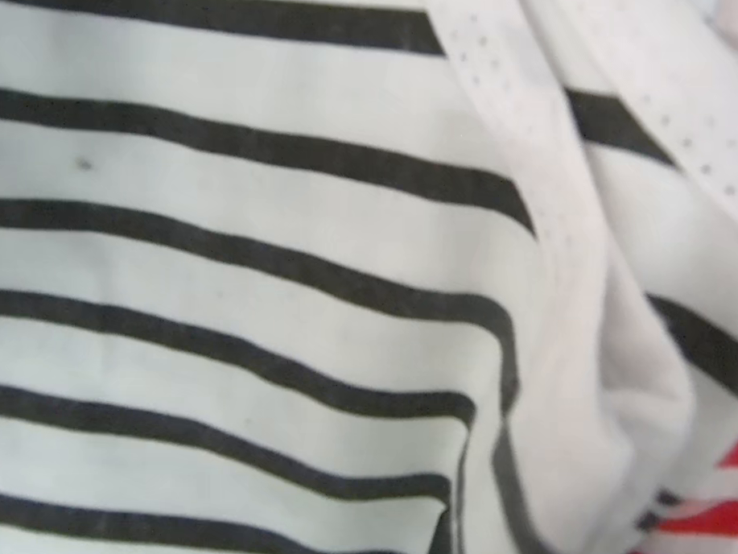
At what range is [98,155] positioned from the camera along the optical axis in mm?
100

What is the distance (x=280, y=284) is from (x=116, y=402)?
4.0cm

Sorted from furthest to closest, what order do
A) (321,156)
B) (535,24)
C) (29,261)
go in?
(29,261), (321,156), (535,24)

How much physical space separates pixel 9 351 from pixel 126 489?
0.106ft

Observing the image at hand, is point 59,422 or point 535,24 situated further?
point 59,422

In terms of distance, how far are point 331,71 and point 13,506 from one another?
9.9 cm

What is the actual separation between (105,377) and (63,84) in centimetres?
4.9

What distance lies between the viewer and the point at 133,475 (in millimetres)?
115

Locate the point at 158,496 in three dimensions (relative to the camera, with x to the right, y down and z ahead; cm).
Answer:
(-3.7, 3.8, 11.4)

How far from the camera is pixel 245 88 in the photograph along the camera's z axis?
88 mm

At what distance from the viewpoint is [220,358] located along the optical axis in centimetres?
10.5

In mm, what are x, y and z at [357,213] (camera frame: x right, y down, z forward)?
(-1, -10, 88)

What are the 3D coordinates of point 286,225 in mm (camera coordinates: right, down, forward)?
(-12, -8, 93)

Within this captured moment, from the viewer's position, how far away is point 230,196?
0.312ft

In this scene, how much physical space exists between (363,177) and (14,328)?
0.240 feet

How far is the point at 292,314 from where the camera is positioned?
9.8 cm

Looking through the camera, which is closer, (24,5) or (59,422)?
(24,5)

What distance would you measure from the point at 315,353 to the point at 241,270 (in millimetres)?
18

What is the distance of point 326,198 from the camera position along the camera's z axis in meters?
0.089

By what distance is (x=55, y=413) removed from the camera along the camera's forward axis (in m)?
0.117

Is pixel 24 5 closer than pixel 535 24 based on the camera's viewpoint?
No

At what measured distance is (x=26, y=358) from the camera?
0.116 metres

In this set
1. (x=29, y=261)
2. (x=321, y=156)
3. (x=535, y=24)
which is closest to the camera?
(x=535, y=24)
